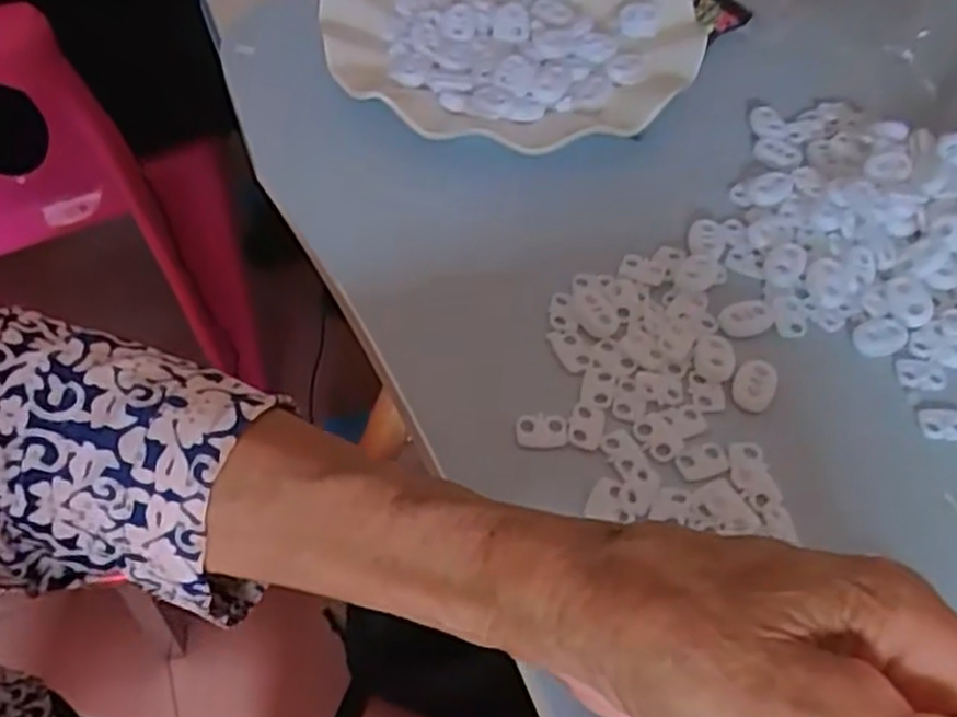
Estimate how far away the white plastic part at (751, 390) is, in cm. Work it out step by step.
Edge pixels: (755, 359), (755, 414)
Actual span ~ 2.1 cm
Span in pixels = 414 - 359 = 55 px
Focal length ~ 880 px
Distance = focal length * actual span / span in pixels = 880 * 2.1 / 55 = 33.6 cm
